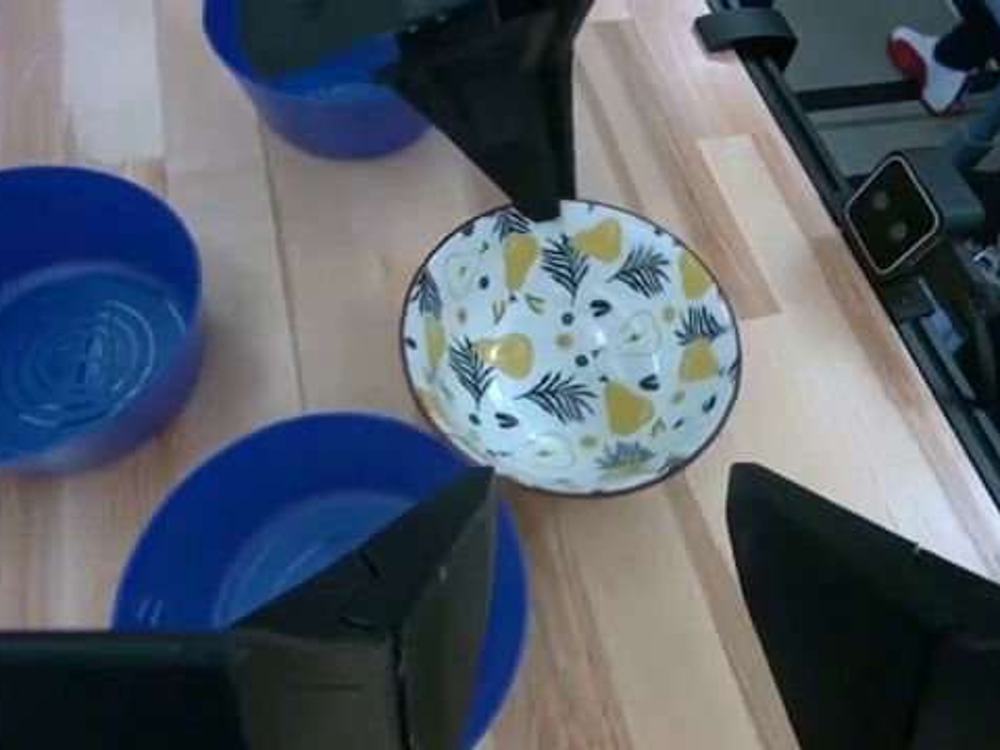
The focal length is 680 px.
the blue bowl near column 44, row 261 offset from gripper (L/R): Left by 0.222 m
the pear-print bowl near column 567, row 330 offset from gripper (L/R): Left by 0.006 m
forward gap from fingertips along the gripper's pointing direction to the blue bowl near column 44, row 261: 0.178 m
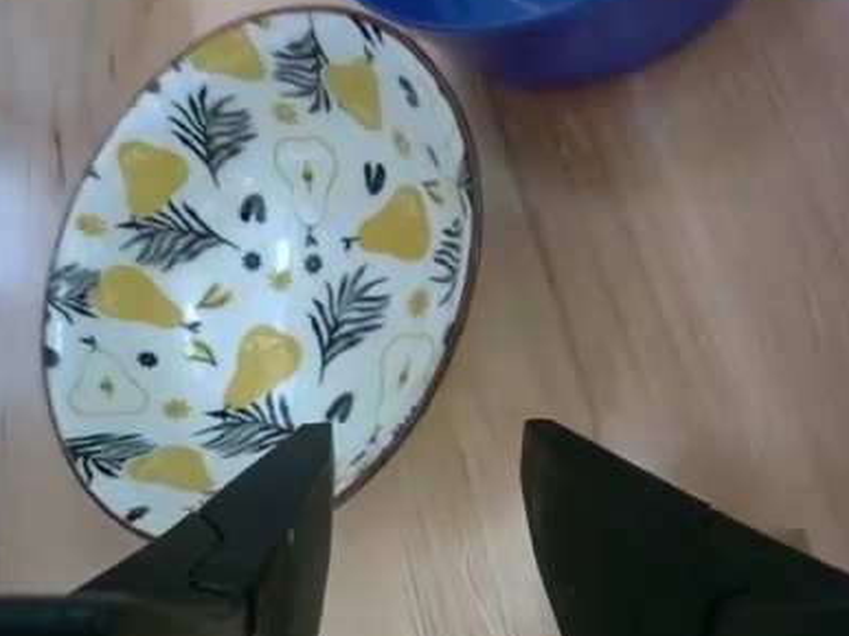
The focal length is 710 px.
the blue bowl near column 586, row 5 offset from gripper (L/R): Right by 0.031 m
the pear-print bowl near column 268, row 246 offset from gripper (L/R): Left by 0.039 m
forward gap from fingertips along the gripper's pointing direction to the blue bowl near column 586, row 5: 0.050 m
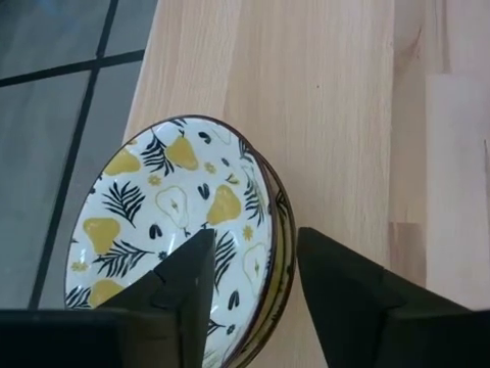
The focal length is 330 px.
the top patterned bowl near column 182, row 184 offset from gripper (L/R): Left by 0.036 m
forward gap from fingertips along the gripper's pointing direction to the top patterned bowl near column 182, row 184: 0.075 m
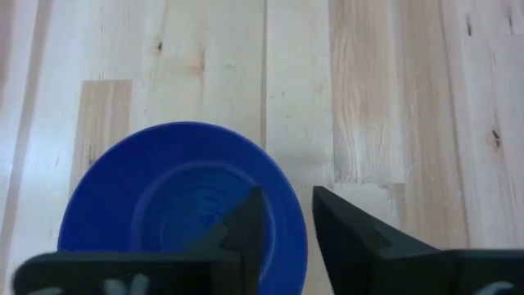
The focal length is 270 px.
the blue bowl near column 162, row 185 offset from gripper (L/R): Left by 0.066 m
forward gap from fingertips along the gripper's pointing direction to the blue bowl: 0.035 m
